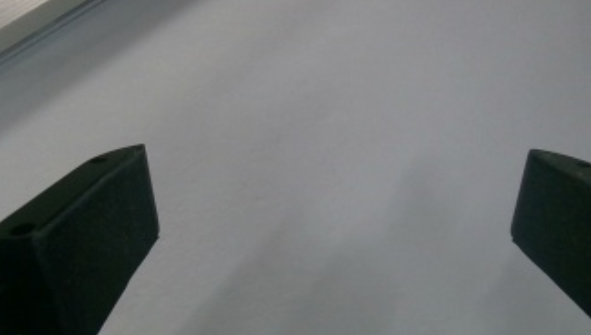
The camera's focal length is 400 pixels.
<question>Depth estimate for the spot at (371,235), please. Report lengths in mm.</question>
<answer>133</answer>
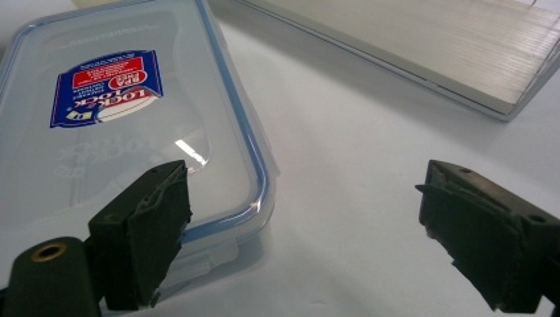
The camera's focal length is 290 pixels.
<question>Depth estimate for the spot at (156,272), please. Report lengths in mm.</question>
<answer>72</answer>
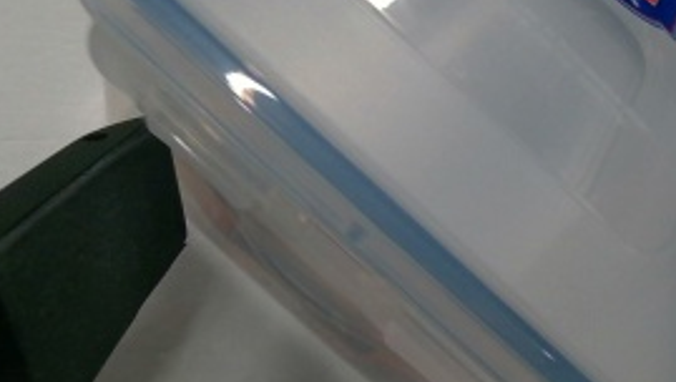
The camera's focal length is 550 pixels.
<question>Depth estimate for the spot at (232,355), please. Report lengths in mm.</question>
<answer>121</answer>
